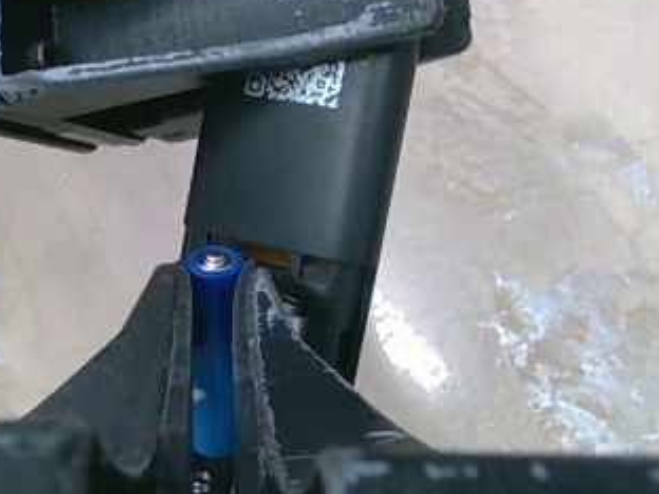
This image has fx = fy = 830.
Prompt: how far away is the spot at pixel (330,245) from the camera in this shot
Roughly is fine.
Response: Approximately 14 centimetres

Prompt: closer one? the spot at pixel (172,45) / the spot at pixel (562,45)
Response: The spot at pixel (172,45)

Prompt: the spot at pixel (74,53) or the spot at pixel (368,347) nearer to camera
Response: The spot at pixel (74,53)

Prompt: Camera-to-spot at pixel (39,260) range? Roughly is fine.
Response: Approximately 42 centimetres

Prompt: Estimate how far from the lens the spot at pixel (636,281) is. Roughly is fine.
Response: Approximately 37 centimetres

